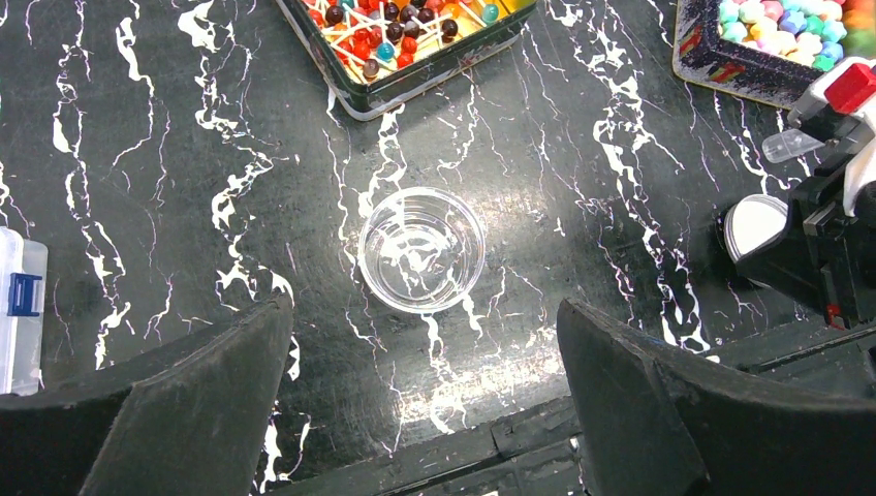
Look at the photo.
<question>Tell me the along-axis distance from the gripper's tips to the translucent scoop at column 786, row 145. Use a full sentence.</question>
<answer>Measured along the approach axis, the fingertips are short of the translucent scoop at column 786, row 145 by 24.5 centimetres.</answer>
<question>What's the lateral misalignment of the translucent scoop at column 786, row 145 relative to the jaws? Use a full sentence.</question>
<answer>Laterally, the translucent scoop at column 786, row 145 lies away from the gripper tips by 32.3 centimetres to the right.</answer>
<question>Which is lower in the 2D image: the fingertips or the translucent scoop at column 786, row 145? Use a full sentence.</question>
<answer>In the 2D image, the fingertips appear lower than the translucent scoop at column 786, row 145.</answer>
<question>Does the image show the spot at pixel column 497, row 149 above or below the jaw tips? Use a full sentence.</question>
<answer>In the image, the spot at pixel column 497, row 149 is above the jaw tips.</answer>
